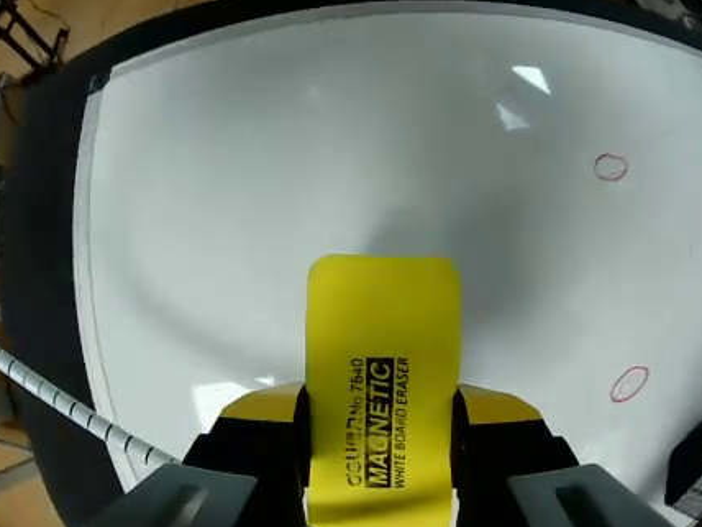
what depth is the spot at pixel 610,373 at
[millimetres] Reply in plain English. From the lens, the spot at pixel 610,373 is about 176 millimetres away.
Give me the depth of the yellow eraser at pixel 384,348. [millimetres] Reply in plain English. The camera is separated from the yellow eraser at pixel 384,348 by 94 millimetres.
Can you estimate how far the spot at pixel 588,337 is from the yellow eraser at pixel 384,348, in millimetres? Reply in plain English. As the crow flies, the yellow eraser at pixel 384,348 to the spot at pixel 588,337 is 166 millimetres.
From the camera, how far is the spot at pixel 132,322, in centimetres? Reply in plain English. The range from the camera to the spot at pixel 132,322 is 17.8 centimetres.
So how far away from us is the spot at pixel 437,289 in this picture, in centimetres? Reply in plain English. The spot at pixel 437,289 has a depth from the camera of 9.8 centimetres.
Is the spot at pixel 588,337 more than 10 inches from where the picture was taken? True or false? False.
